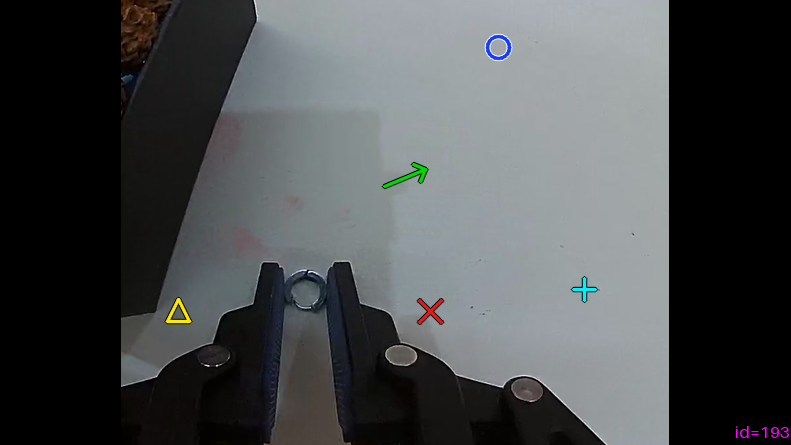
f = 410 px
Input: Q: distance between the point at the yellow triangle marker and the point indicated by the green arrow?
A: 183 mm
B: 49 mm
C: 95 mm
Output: C
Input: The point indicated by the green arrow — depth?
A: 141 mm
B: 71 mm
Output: A
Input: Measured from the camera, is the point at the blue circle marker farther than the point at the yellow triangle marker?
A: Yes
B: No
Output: A
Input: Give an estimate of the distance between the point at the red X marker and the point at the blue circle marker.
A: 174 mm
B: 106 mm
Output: B
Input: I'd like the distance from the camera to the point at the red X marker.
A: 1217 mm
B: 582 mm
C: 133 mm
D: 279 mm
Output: C
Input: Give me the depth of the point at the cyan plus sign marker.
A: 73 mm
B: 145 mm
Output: B
